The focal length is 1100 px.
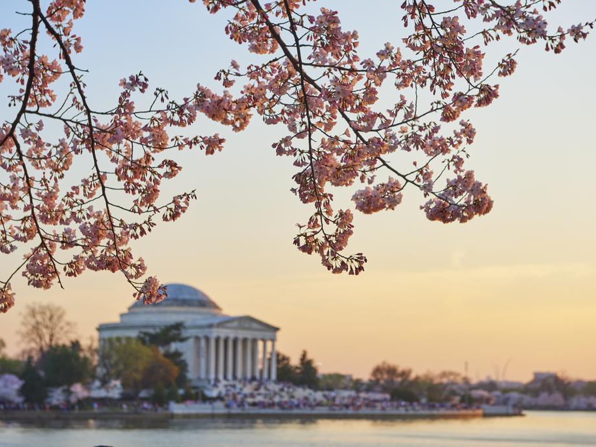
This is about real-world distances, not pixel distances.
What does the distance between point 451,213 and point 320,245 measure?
6.80 ft

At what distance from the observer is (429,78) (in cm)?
1326

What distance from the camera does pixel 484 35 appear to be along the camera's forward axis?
12.4 m

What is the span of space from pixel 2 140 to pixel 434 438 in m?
63.2

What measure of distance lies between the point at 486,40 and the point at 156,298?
248 inches

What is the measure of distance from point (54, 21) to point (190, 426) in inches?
2619

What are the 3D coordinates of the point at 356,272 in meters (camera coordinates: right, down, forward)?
(0.70, 0.58, 13.11)

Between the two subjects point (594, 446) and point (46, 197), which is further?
point (594, 446)

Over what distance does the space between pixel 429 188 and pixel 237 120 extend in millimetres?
2913

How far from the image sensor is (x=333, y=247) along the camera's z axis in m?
13.7

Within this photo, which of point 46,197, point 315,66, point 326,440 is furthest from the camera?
point 326,440

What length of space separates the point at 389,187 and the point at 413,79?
1.36 metres

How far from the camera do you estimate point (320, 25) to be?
1334 cm

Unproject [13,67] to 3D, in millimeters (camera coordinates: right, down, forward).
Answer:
(-3920, -2145, 15224)

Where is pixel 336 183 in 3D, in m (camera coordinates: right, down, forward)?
(0.49, -0.50, 13.91)

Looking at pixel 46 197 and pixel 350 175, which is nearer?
pixel 350 175

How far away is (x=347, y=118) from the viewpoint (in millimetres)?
13209

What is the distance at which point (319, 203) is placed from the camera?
1378 centimetres

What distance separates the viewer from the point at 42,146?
16903mm

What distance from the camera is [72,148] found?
1637cm

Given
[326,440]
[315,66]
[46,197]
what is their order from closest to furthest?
[315,66], [46,197], [326,440]

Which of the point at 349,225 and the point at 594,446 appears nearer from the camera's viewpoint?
the point at 349,225

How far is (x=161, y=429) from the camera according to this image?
241 feet
